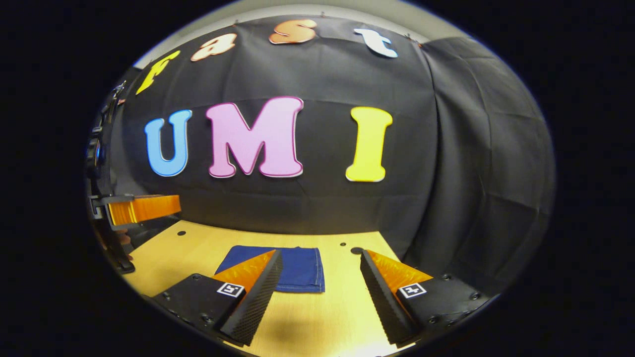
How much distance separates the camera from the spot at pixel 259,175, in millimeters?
545mm
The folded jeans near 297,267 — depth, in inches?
17.9in
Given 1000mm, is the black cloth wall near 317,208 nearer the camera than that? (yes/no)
Yes
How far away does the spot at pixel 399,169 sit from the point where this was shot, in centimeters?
59.0cm
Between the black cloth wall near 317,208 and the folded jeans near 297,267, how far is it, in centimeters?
27.4cm
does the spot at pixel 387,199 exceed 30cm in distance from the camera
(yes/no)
Yes
